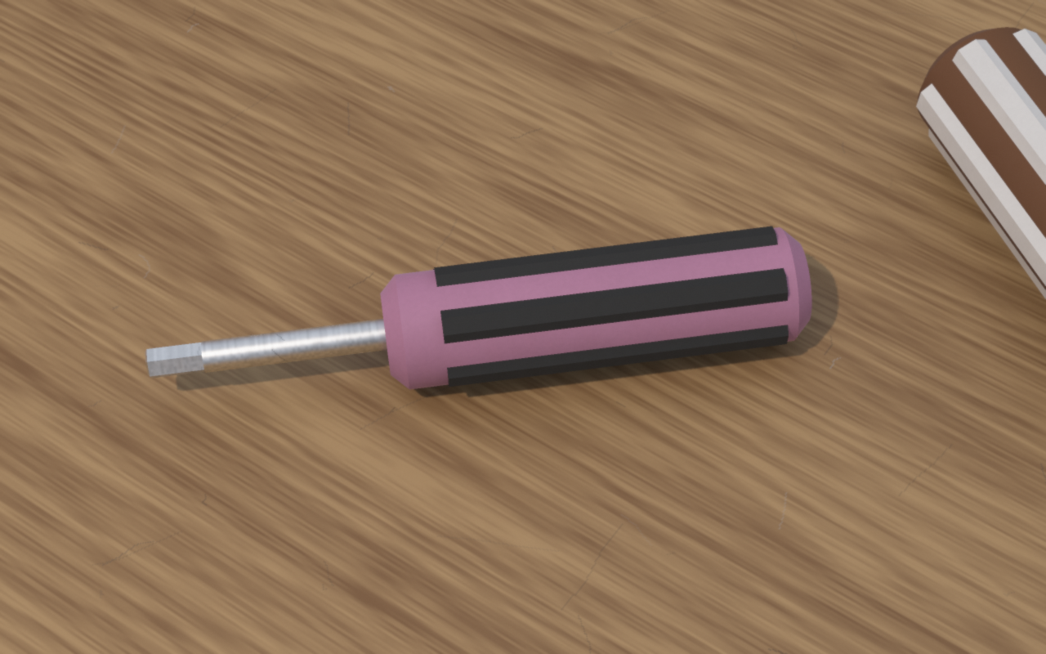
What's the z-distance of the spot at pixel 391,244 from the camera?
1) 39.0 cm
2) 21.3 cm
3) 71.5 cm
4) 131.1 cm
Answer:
1)
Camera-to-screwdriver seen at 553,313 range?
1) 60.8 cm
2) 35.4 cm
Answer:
2)
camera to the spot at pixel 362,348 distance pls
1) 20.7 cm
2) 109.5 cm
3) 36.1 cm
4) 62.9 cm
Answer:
3)
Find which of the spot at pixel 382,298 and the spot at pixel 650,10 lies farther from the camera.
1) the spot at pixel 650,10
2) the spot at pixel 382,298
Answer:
1)
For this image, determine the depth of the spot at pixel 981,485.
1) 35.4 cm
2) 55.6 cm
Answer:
1)
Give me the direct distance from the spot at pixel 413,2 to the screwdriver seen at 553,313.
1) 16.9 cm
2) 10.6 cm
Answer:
2)
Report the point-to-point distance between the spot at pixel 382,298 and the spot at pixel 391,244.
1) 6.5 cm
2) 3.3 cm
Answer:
2)
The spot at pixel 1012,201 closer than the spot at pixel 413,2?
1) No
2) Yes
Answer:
2)
